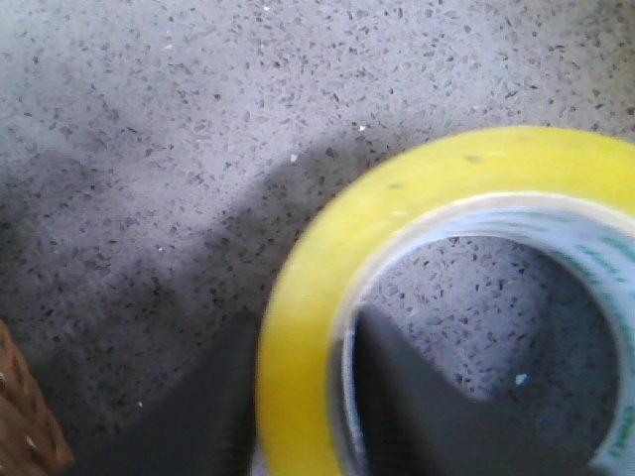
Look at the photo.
What's the as-the-crow-flies distance from point (244, 33) to point (206, 423)? Report lengths in centimeters. Number only. -> 13.4
How much more depth does point (83, 312) have than point (206, 423)? Report lengths in centimeters. Number only. -> 9.1
Checking: how far is point (244, 33) from my camera right now? Report lengths in centimeters. Number only. -> 16.5
How far is point (230, 38) from me, looking through this camera? Report lengths in centimeters. Number only. -> 16.6
i need the depth for point (5, 104)
Report lengths in centimeters. Number only. -> 17.1
